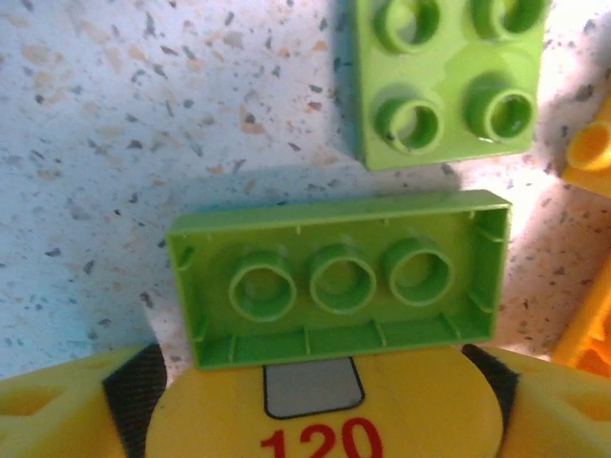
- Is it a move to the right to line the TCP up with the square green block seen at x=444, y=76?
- Yes
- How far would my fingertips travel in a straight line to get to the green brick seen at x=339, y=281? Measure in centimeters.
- Roughly 3 centimeters
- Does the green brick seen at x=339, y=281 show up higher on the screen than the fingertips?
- Yes
